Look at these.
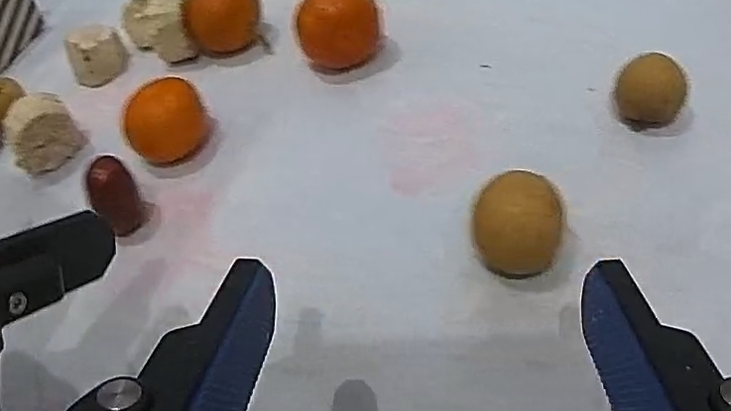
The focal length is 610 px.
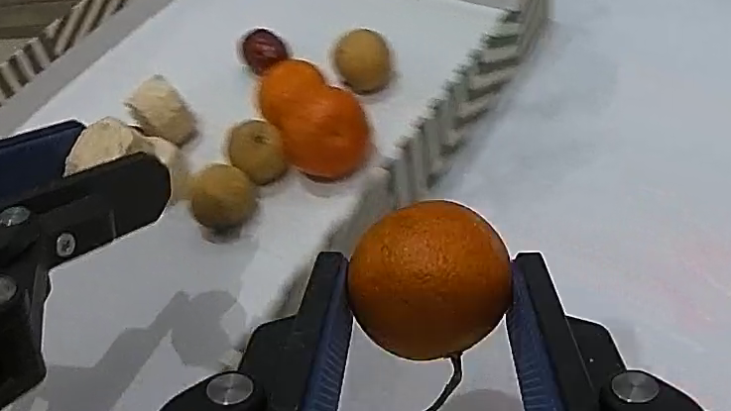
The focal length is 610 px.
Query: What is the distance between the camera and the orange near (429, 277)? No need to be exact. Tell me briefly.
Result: Estimated at 11 cm.
